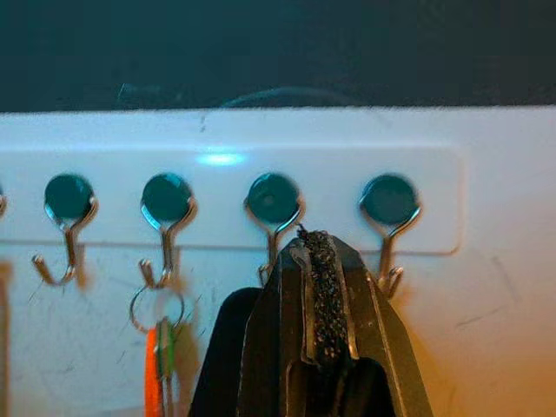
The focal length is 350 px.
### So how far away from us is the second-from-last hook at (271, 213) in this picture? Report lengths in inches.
It's roughly 5.3 inches from the lens.

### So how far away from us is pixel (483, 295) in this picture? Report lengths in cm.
Depth: 12.8 centimeters.

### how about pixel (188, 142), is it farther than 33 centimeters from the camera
no

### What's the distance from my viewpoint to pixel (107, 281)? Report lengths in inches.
It's 5.9 inches away.

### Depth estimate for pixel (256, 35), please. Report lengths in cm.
14.3 centimeters, roughly.

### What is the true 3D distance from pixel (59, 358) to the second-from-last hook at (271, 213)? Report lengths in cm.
Approximately 11.6 centimeters.

